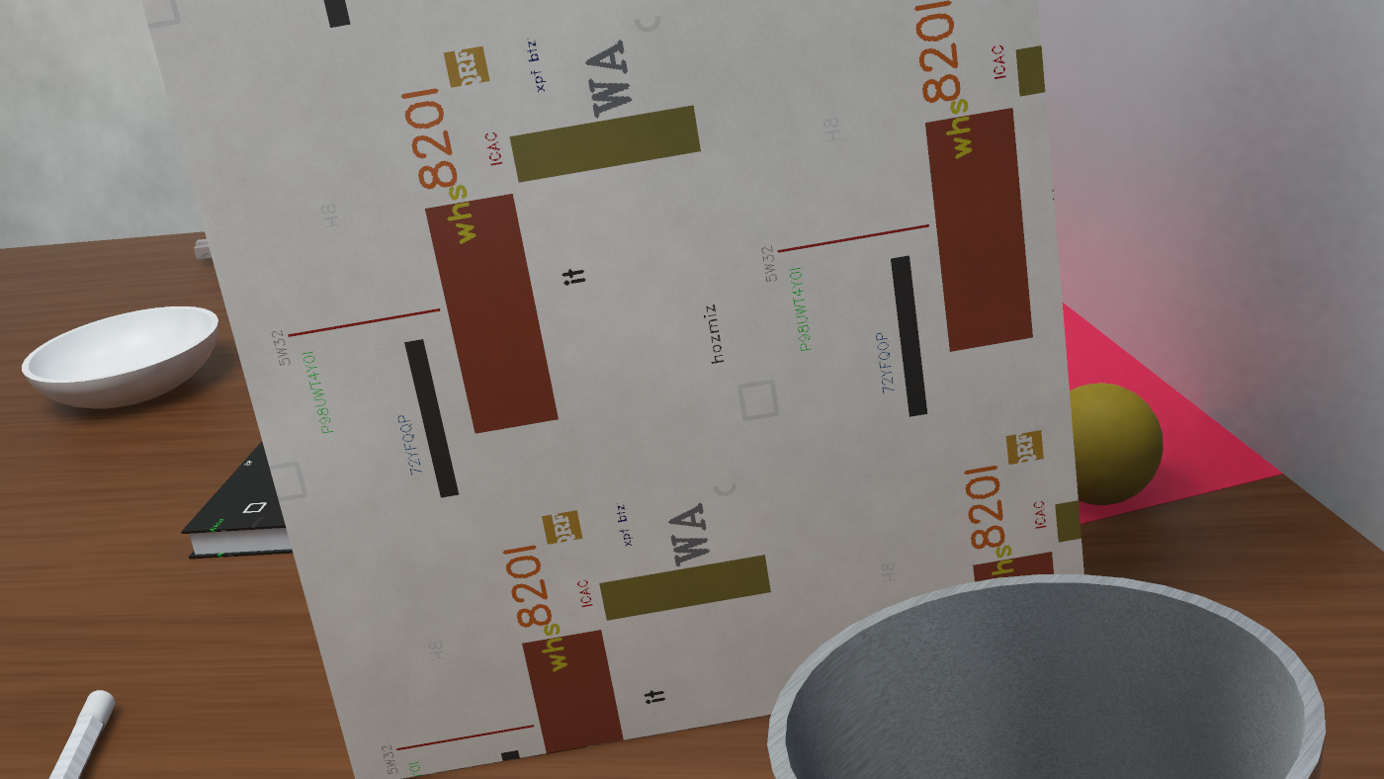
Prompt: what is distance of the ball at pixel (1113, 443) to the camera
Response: 56.5 cm.

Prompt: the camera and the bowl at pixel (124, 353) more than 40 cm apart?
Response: Yes.

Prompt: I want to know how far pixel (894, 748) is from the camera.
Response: 33.2 cm.

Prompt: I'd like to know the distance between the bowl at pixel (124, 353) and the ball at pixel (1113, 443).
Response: 50.6 cm.

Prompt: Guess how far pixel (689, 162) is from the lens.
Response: 44.3 cm.

